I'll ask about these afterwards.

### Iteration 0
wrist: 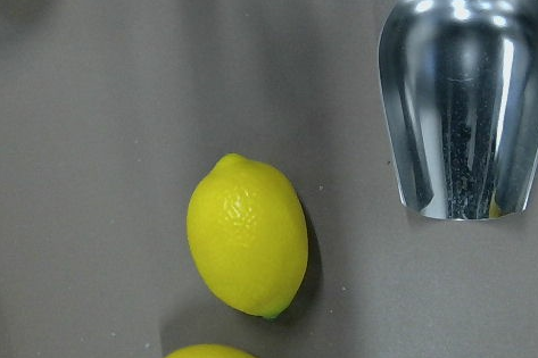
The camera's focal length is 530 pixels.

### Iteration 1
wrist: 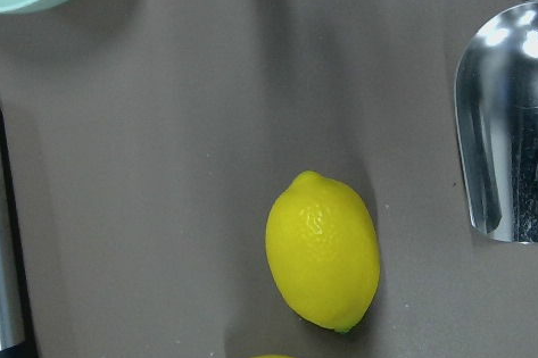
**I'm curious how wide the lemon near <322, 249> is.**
7.0 centimetres

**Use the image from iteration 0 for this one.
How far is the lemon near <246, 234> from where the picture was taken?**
27.3 centimetres

